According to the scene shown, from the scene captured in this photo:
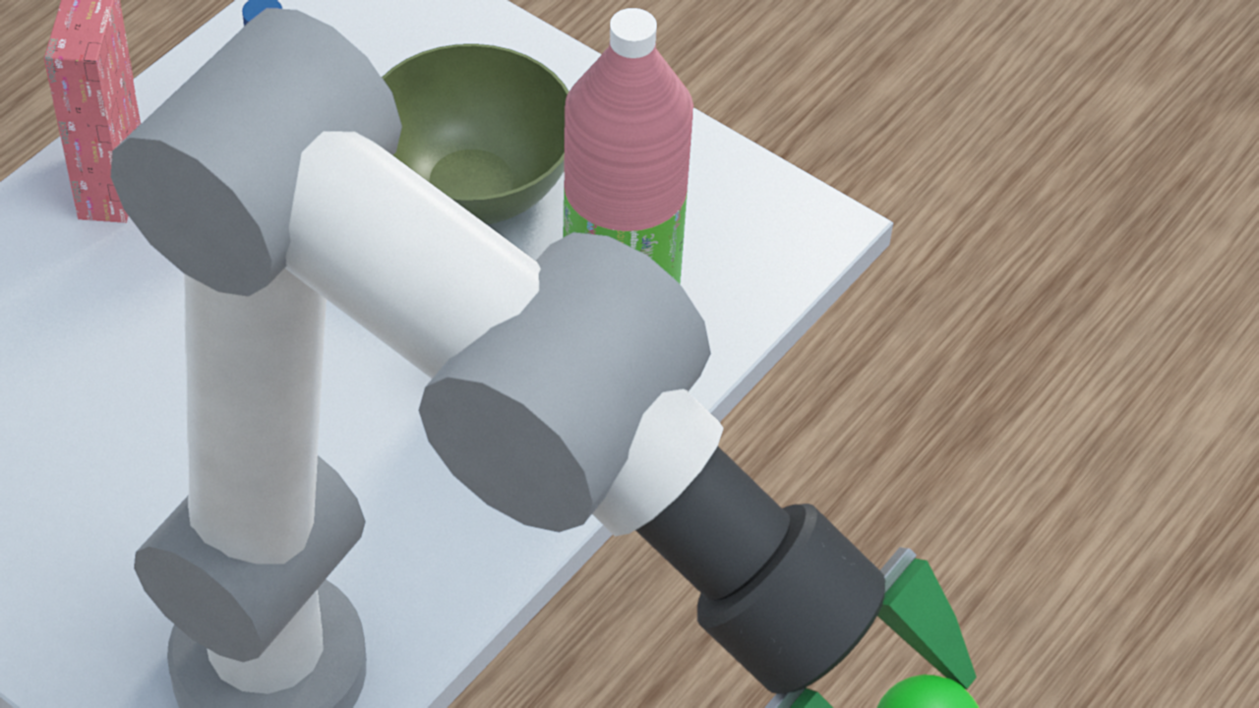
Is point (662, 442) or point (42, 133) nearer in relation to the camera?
point (662, 442)

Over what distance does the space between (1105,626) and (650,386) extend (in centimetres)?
140.3

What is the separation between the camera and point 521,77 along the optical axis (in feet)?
6.475

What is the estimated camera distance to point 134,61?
292.9 cm

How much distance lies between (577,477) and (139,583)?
657 mm

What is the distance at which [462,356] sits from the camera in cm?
117.9

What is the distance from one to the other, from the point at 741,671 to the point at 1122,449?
494 millimetres

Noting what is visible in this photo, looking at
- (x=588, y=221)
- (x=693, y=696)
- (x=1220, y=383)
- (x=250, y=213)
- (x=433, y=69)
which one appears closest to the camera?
(x=250, y=213)

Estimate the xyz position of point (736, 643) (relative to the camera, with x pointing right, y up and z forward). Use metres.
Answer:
(0.052, -0.142, 1.225)

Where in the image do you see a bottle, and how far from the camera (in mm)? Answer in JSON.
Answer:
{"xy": [629, 147], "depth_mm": 1678}

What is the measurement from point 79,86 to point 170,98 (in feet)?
2.058

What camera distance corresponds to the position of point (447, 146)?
1.988 meters

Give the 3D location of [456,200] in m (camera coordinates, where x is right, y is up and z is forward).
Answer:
(-0.129, 0.115, 1.865)

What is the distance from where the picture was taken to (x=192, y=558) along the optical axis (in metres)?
1.505

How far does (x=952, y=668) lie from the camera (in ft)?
4.148

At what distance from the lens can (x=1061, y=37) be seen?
3.005 m

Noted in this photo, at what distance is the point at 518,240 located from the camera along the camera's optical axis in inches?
76.26

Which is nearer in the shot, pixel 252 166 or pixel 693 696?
pixel 252 166
